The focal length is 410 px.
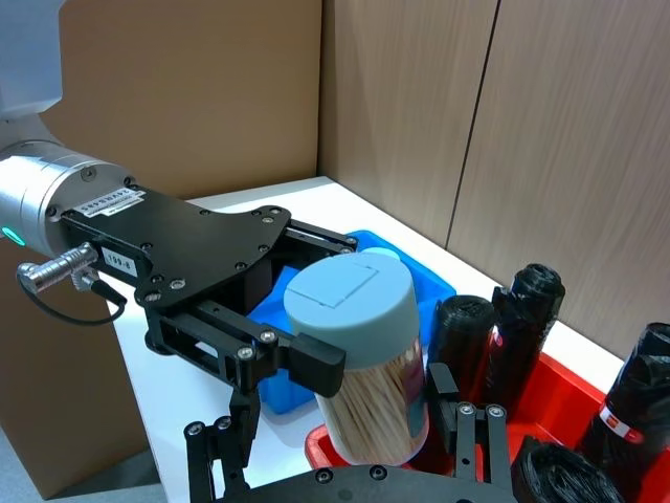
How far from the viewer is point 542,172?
1.688 ft

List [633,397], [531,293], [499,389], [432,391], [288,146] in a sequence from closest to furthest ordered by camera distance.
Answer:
[432,391]
[633,397]
[531,293]
[499,389]
[288,146]

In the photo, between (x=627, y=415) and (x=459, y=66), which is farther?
(x=459, y=66)

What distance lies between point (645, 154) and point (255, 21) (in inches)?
24.75

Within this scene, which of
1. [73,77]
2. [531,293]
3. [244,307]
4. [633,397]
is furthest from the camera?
[73,77]

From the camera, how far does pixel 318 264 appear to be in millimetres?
161

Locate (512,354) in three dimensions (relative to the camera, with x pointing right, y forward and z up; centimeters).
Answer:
(15.7, 36.0, -9.0)

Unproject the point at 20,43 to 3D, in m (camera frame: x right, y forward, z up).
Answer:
(-0.126, 0.165, 0.084)

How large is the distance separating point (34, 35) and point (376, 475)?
207 mm

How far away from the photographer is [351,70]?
767 mm

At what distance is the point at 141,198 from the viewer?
0.21 metres

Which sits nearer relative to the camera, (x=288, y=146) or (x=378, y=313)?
(x=378, y=313)

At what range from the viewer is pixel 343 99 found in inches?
31.80

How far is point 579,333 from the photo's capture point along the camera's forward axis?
53.4 centimetres

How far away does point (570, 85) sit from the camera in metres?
0.46

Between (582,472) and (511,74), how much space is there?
470mm

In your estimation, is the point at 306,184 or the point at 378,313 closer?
the point at 378,313

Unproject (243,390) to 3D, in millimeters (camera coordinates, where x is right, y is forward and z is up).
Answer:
(-31, 140, -47)

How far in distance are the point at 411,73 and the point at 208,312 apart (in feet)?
1.99

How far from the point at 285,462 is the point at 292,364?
10.31 inches

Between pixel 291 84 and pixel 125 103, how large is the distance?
31.0 centimetres

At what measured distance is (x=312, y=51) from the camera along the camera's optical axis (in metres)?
0.81

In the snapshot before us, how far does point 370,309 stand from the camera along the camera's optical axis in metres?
0.15
